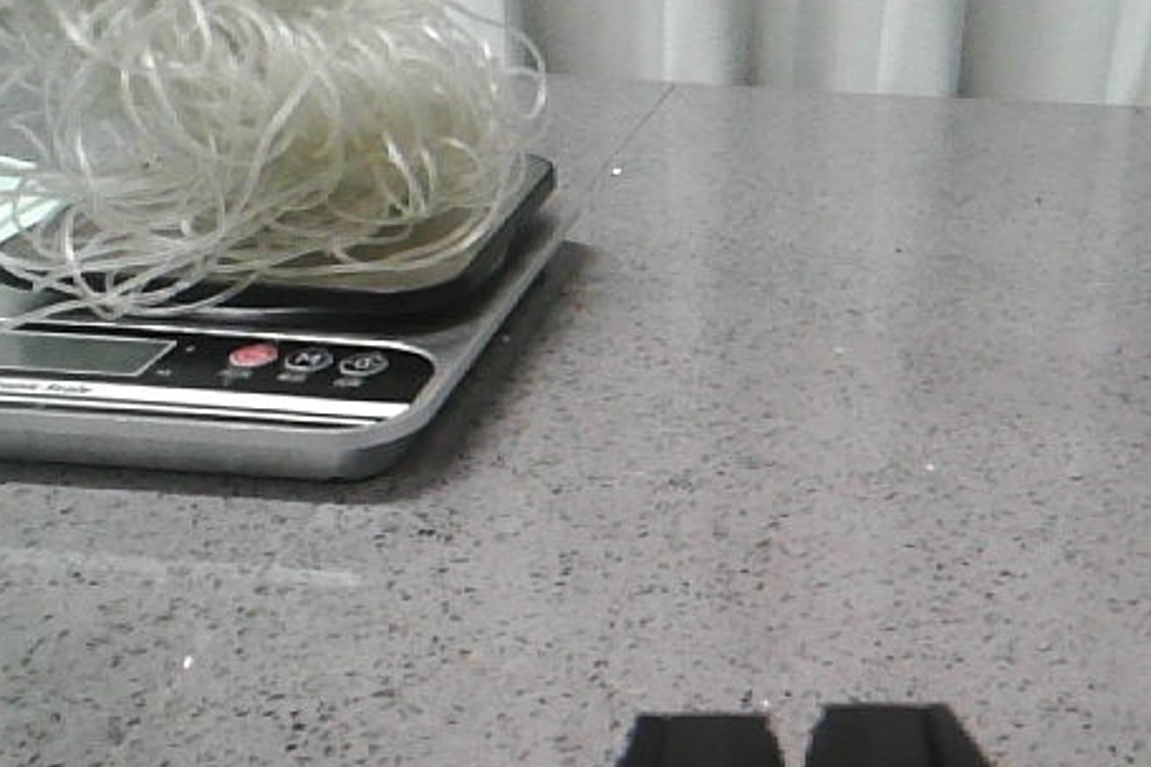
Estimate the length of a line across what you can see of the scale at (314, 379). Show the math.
True size ≈ 14.0 cm
Edge pixels: (25, 458), (523, 291)
Apparent size = √((523 - 25)² + (458 - 291)²) = 525 px
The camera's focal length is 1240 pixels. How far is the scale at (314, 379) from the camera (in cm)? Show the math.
Depth = focal length · true size / apparent size = 1240 · 14.0 / 525 = 33.1 cm
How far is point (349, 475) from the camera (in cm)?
31.1
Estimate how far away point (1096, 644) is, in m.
0.265
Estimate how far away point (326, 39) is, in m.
0.351
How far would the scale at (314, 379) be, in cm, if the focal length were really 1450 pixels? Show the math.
Depth = focal length · true size / apparent size = 1450 · 14.0 / 525 = 38.7 cm
